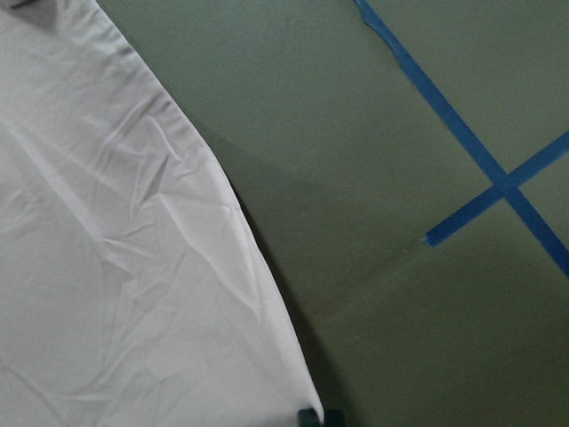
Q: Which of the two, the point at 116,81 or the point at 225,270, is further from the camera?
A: the point at 116,81
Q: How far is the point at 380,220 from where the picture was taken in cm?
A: ~26.9 centimeters
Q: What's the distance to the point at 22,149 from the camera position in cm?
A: ~31.2 centimeters
